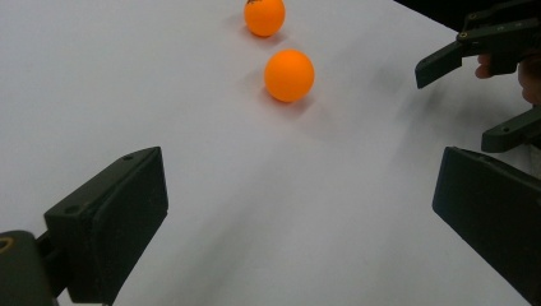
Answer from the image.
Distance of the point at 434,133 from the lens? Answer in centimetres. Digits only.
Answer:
25.2
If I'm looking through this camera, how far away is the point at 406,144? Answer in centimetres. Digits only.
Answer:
23.6
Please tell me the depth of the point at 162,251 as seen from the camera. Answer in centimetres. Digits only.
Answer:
14.8
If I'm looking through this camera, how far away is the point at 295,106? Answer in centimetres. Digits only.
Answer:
23.3
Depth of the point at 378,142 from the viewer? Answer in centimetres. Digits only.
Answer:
23.1
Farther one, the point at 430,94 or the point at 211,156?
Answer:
point at 430,94
